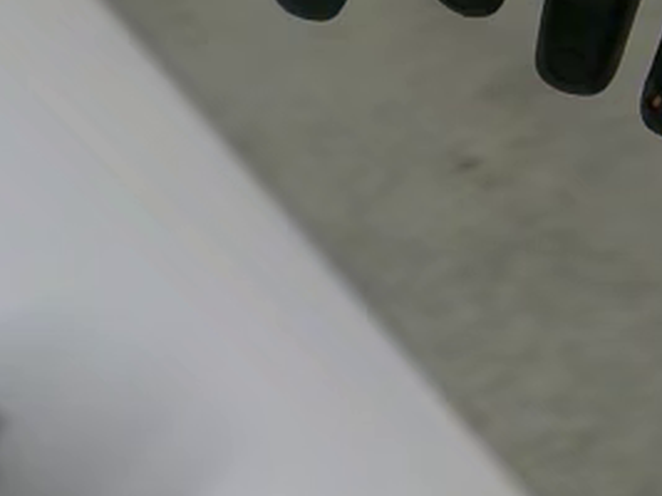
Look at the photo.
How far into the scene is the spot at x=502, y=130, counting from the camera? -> Estimated at 59.2 centimetres.
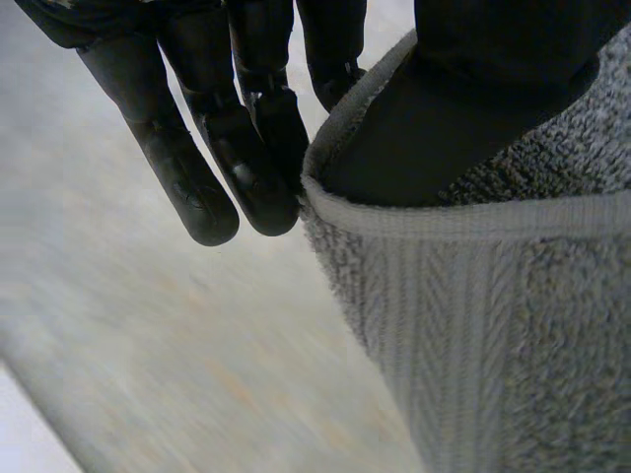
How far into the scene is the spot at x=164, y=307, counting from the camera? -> Estimated at 63.0 centimetres.
